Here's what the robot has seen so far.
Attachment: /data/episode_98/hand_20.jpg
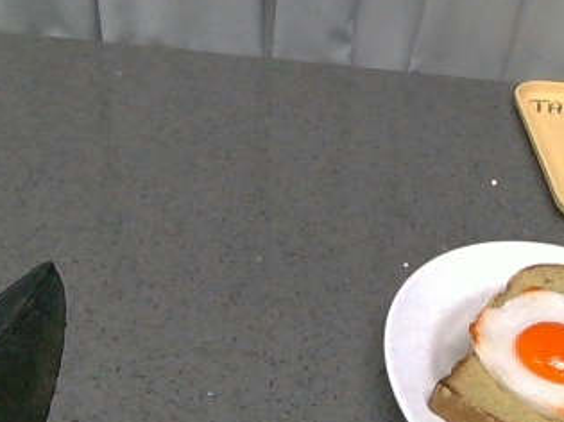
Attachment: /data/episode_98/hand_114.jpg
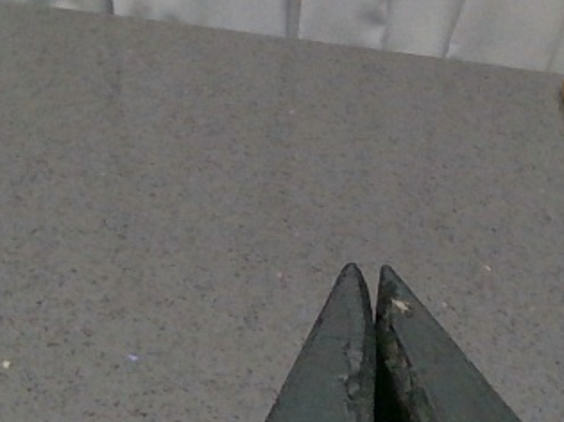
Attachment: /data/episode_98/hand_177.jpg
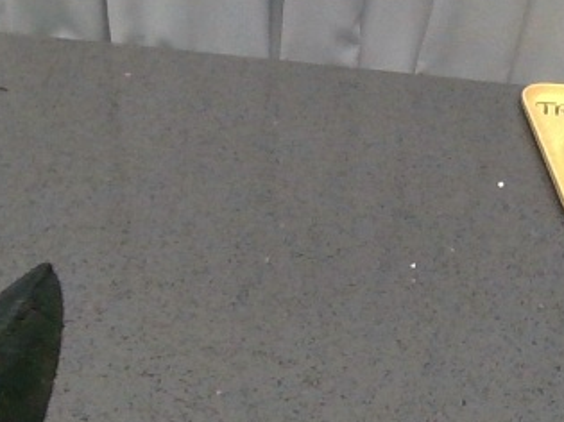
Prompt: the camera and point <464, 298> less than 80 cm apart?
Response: Yep.

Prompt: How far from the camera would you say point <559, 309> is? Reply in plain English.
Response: Point <559, 309> sits 46.7 cm from the camera.

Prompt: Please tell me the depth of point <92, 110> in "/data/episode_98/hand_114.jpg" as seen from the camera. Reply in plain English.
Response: The estimated depth of point <92, 110> in "/data/episode_98/hand_114.jpg" from the camera is 57.1 cm.

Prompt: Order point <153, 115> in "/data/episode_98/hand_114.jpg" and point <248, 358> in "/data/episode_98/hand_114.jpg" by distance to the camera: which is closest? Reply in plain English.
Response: Checking point <153, 115> in "/data/episode_98/hand_114.jpg" against point <248, 358> in "/data/episode_98/hand_114.jpg", the one with less depth is point <248, 358> in "/data/episode_98/hand_114.jpg".

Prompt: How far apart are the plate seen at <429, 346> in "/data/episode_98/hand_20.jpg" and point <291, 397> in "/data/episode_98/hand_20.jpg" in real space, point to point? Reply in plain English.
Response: In the real scene, the plate seen at <429, 346> in "/data/episode_98/hand_20.jpg" and point <291, 397> in "/data/episode_98/hand_20.jpg" are separated by 8.4 cm, point to point.

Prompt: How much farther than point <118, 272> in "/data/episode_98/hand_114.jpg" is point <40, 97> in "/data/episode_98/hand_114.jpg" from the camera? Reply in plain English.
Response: The camera's distance to point <40, 97> in "/data/episode_98/hand_114.jpg" is greater than its distance to point <118, 272> in "/data/episode_98/hand_114.jpg" by 14.9 cm.

